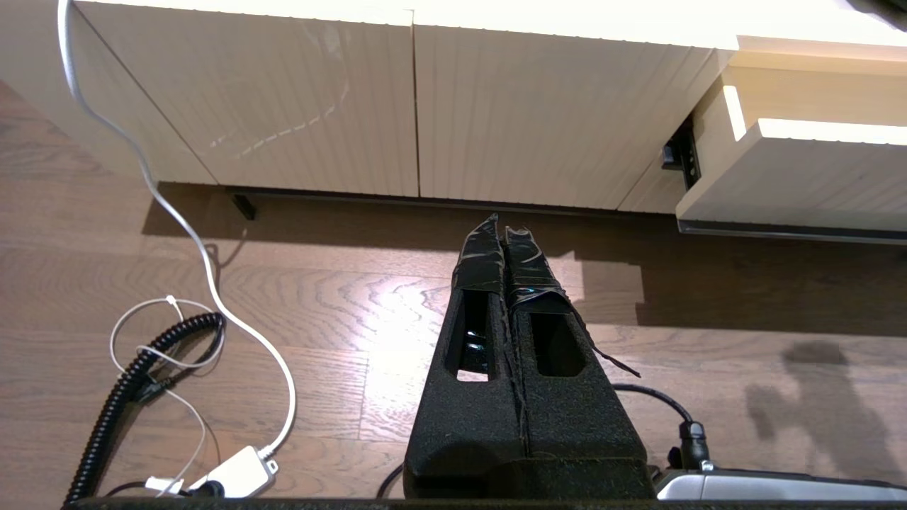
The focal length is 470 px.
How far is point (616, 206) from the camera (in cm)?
71.1
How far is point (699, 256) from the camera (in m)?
0.825
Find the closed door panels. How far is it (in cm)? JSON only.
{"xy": [509, 112], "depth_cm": 52.2}
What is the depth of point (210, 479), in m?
0.623
